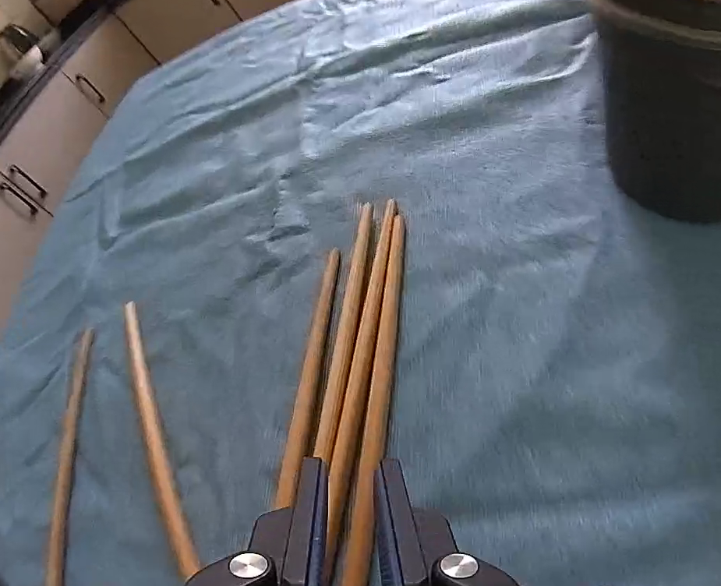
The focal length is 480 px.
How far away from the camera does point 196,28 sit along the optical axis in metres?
1.341

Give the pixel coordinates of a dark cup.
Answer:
(692, 82)

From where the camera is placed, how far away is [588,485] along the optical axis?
129 millimetres

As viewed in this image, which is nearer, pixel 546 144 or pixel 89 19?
pixel 546 144

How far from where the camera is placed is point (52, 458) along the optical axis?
9.15 inches

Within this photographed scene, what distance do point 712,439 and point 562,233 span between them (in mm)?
100

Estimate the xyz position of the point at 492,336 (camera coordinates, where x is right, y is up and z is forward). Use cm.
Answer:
(4.8, -1.5, 17.1)

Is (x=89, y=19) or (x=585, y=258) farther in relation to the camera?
(x=89, y=19)

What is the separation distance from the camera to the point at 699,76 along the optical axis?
10.9 centimetres

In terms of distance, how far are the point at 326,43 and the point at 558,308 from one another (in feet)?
0.993

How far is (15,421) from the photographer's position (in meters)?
0.268

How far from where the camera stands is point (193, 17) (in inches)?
51.37

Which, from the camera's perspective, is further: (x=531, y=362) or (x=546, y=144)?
(x=546, y=144)

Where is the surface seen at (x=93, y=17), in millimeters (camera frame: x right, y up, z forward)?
(-832, 919, 1181)

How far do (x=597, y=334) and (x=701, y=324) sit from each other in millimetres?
41

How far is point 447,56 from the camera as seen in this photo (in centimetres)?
28.2

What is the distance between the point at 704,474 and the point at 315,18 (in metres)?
0.456

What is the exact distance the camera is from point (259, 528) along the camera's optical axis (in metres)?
0.090
